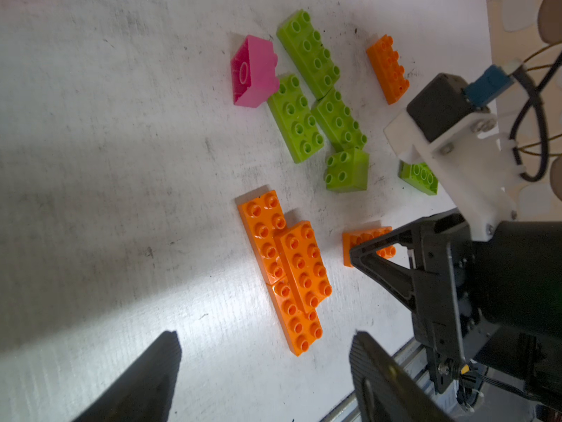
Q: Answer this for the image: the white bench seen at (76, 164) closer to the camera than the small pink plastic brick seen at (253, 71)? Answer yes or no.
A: yes
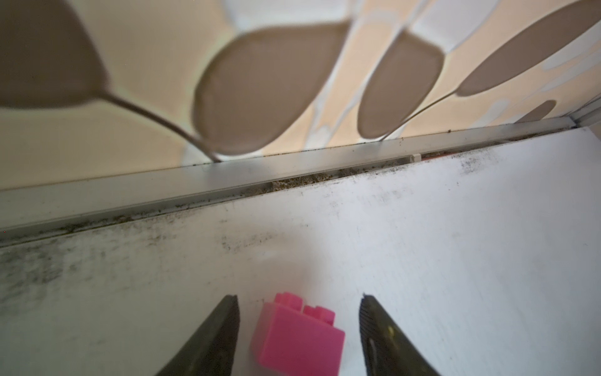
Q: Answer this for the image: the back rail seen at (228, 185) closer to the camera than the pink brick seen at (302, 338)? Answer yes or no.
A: no
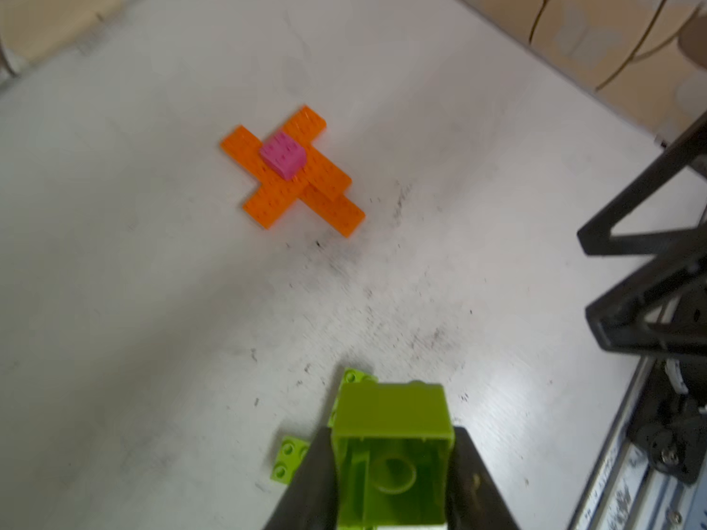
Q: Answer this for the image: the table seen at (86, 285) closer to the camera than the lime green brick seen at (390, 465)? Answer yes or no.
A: no
